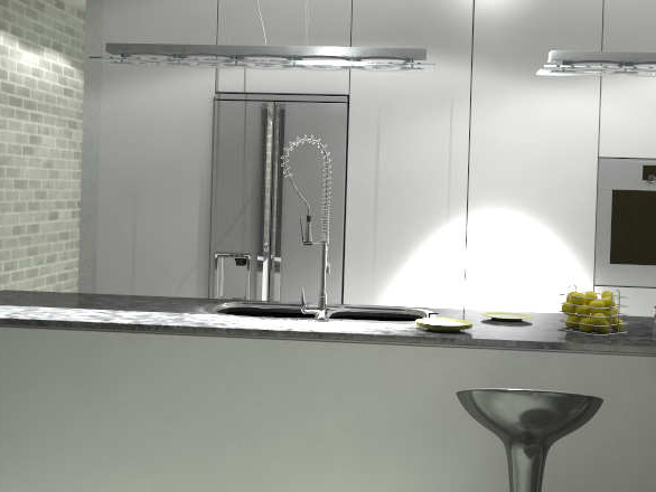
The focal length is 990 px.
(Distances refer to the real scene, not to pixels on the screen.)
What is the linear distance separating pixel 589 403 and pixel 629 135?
2.72 m

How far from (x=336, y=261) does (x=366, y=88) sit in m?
0.97

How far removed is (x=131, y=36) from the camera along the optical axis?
18.4ft

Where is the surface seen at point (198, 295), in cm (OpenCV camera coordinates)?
(-73, 28, 565)

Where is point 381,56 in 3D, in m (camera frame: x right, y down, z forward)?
(0.23, -0.80, 4.17)

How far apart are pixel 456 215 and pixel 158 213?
1.68 meters

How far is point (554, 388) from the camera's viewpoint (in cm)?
359

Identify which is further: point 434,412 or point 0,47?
point 0,47

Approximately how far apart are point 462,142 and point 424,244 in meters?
0.60

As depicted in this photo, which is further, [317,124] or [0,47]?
[0,47]

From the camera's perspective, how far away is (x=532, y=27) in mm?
5381

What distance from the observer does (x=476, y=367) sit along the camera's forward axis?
3.62 meters

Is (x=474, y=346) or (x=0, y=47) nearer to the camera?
(x=474, y=346)

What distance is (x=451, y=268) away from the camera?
550 centimetres

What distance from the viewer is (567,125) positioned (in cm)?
539

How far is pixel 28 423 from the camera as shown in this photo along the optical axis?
3802 millimetres

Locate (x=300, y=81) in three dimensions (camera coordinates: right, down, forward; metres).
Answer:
(-0.15, -0.93, 5.53)

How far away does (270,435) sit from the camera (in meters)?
3.71

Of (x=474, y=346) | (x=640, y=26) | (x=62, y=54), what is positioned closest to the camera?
(x=474, y=346)

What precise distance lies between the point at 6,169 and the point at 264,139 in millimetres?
1948

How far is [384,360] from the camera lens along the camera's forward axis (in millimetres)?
3652

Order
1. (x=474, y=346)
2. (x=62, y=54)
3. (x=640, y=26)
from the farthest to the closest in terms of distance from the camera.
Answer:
(x=62, y=54) → (x=640, y=26) → (x=474, y=346)

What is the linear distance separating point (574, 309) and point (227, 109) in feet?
8.09
